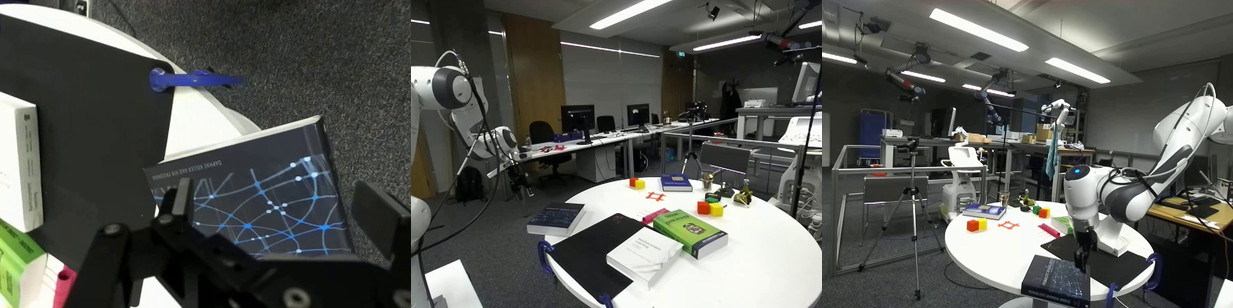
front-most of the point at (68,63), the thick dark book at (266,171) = thick dark book at (266,171)
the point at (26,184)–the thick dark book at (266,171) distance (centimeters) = 43.7
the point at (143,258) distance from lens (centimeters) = 10.8
